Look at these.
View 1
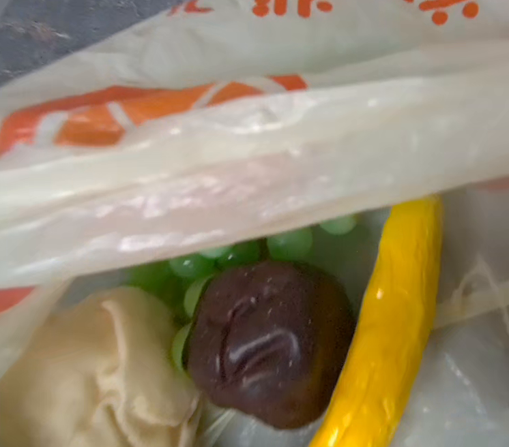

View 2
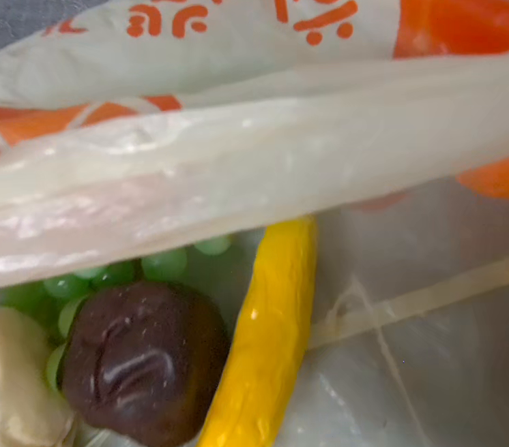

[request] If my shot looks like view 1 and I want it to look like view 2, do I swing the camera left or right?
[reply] right
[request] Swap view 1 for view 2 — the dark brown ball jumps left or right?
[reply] left
